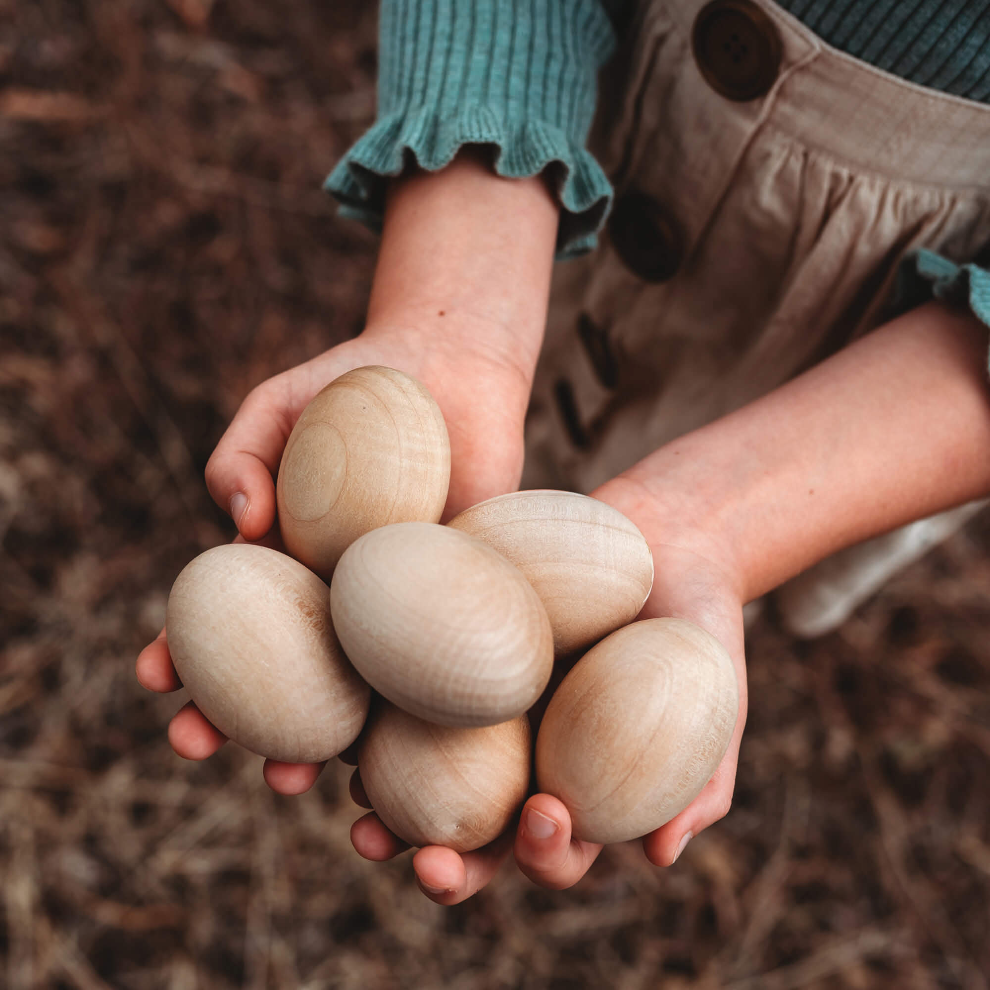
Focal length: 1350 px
Input: Edge to edge, how wide is the wooden egg at pixel 637,727?
Output: 4.4 centimeters
